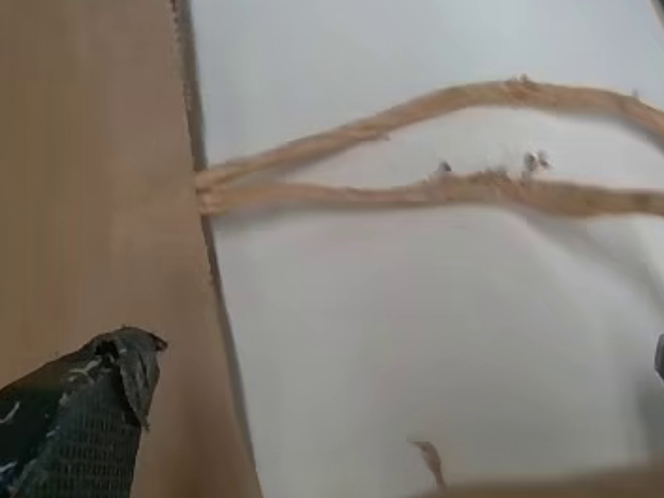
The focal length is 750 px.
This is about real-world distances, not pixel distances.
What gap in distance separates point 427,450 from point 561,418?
0.86 inches

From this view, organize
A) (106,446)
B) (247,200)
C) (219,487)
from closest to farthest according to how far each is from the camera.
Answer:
(106,446) < (219,487) < (247,200)

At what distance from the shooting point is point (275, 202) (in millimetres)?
148

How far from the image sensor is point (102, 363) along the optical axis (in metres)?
0.088

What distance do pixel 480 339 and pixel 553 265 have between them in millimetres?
18

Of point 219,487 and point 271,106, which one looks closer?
point 219,487

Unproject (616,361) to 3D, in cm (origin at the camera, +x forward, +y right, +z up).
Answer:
(11.8, 4.6, -1.8)

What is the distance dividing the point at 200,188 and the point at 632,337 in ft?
0.282

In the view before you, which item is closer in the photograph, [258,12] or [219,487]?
[219,487]

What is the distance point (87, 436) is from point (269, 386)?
0.054 metres

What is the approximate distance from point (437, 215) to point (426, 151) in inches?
0.57

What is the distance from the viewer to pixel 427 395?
0.123 m

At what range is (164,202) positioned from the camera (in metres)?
0.148

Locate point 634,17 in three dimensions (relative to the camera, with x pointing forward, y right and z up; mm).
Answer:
(144, 58, 44)

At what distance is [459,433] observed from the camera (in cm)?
11.8

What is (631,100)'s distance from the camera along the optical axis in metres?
0.133

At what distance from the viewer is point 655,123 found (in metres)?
0.131

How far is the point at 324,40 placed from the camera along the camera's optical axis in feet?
0.549

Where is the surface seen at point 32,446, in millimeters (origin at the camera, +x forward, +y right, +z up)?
(67, -27, -18)

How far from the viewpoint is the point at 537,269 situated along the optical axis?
0.129m

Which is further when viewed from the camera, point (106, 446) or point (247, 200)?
point (247, 200)

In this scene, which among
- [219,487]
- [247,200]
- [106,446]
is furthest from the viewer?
[247,200]

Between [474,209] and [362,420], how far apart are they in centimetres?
4.4
